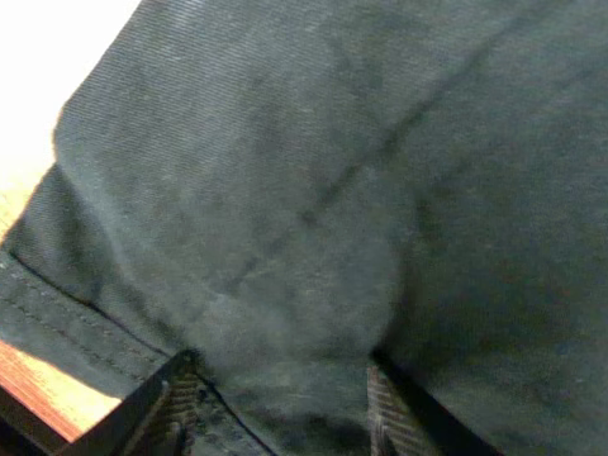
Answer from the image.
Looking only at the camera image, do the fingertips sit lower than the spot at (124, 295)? yes
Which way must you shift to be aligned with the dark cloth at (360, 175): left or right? right
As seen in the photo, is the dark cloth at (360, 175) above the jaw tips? yes
